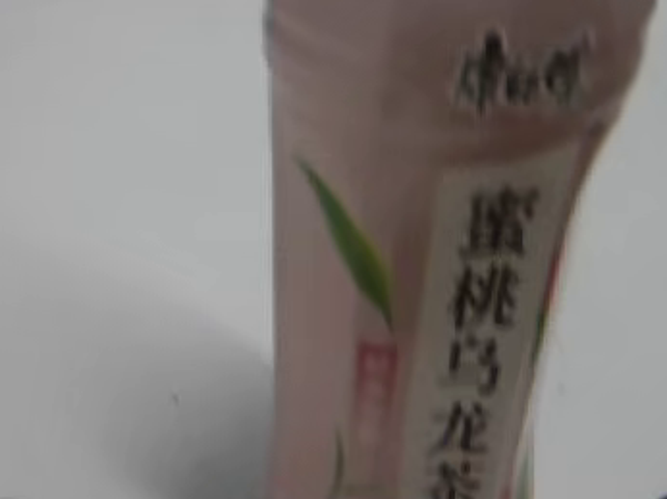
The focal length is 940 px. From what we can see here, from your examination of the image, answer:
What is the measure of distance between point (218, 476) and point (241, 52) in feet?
0.900

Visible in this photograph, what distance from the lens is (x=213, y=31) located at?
0.490m

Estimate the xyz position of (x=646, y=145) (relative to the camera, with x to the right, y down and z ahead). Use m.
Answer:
(0.135, -0.045, 0.412)

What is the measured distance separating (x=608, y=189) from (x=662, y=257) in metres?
0.045

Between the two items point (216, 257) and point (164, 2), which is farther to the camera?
point (164, 2)

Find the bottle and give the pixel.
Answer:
(446, 245)

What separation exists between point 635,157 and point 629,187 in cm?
2.8

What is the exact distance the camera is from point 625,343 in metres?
0.300

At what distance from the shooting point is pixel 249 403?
0.903 feet

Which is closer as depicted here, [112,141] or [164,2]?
[112,141]

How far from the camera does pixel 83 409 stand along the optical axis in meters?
0.266

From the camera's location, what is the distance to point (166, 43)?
47.3cm

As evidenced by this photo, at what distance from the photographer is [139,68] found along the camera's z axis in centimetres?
44.8

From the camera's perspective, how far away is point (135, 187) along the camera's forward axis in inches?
14.30

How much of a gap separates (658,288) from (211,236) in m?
0.158

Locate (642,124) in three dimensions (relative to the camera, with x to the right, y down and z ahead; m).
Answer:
(0.138, -0.056, 0.429)

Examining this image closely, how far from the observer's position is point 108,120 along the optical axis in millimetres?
404
